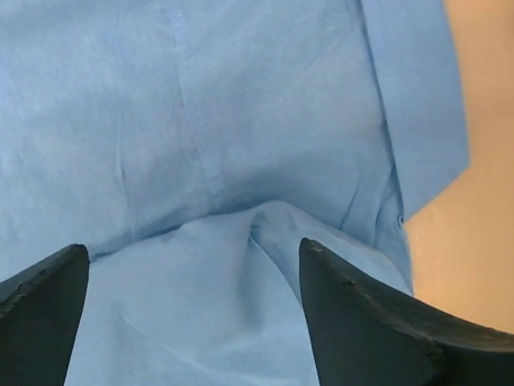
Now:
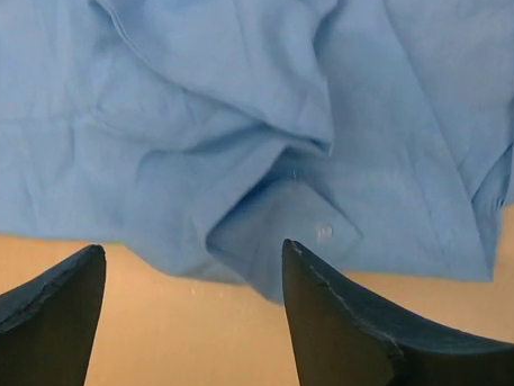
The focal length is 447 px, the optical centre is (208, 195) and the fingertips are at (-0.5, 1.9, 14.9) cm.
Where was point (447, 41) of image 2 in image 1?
[306, 83]
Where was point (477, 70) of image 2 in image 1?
[342, 103]
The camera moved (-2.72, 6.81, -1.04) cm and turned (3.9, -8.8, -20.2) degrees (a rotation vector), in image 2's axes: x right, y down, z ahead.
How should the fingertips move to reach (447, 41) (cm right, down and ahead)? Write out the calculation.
Match in image 1: (306, 83)
Lens distortion: small
With the camera's turn undone = (306, 83) rotated by (-3.9, 8.8, 20.2) degrees = (407, 164)
Disparity in y = 164 - 41 = 123 px
Pixels from centre = 164 - 195 = -31 px
Depth = (focal length * move down - pixels from centre * move ahead) / disparity = (447 * 6.81 - (-31) * (-1.04)) / 123 = (3044.07 - 32.24) / 123 = 3011.83 / 123 = 24.5 cm
Right of the camera ≈ 13.3 cm
Down from the camera ≈ -8.6 cm
From the fingertips = (right, down, depth) - fingertips = (13.3, -8.6, 24.5) - (-0.5, 1.9, 14.9) = (13.8, -10.5, 9.6) cm
Between the fingers? no
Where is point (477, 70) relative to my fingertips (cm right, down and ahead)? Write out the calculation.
Match in image 1: (342, 103)
Lens distortion: small
With the camera's turn undone = (342, 103) rotated by (-3.9, 8.8, 20.2) degrees = (438, 196)
Disparity in y = 196 - 70 = 126 px
Pixels from centre = 196 - 195 = 1 px
Depth = (focal length * move down - pixels from centre * move ahead) / disparity = (447 * 6.81 - 1 * (-1.04)) / 126 = (3044.07 - (-1.04)) / 126 = 3045.11 / 126 = 24.2 cm
Right of the camera ≈ 14.8 cm
Down from the camera ≈ -6.9 cm
From the fingertips = (right, down, depth) - fingertips = (14.8, -6.9, 24.2) - (-0.5, 1.9, 14.9) = (15.3, -8.8, 9.3) cm
Between the fingers? no
